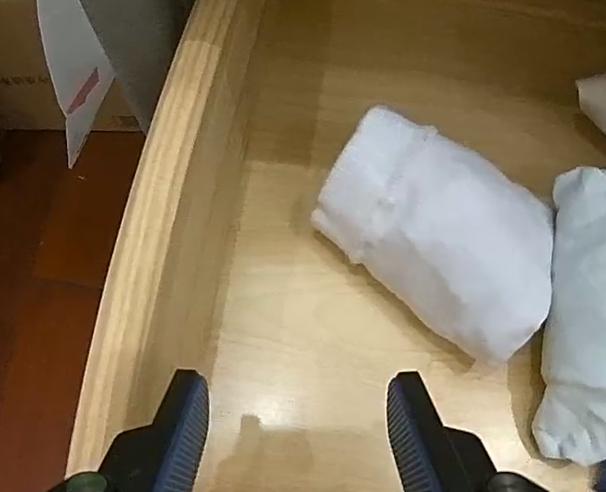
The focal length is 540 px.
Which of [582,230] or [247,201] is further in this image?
[247,201]

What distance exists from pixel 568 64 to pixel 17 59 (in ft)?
1.646

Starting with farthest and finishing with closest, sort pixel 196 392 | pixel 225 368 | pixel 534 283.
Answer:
pixel 225 368 → pixel 534 283 → pixel 196 392

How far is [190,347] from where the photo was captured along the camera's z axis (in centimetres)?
17.5

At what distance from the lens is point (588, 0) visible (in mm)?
239

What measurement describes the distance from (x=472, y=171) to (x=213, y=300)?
10.6cm

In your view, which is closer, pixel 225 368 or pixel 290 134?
pixel 225 368

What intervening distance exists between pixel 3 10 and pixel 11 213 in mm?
254

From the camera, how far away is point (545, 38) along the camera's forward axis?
25.3 centimetres

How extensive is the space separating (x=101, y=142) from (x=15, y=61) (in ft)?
0.502

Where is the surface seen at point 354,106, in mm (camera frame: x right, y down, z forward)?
(24, -64, 239)

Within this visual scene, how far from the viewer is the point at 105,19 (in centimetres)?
16.0

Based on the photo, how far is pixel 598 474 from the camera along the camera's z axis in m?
0.176

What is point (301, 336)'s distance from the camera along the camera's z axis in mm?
203

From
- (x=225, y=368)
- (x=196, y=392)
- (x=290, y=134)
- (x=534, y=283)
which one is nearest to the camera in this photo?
(x=196, y=392)

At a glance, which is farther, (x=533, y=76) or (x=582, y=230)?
(x=533, y=76)

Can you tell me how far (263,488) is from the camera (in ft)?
0.599

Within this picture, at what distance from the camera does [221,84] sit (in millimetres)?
174

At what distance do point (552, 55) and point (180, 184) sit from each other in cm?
21.0

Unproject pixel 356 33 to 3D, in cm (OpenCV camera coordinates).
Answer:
(2.7, -10.6, 25.5)

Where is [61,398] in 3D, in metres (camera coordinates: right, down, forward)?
(-0.247, 0.157, 0.498)

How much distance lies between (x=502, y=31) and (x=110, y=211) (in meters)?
0.457

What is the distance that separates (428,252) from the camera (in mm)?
174
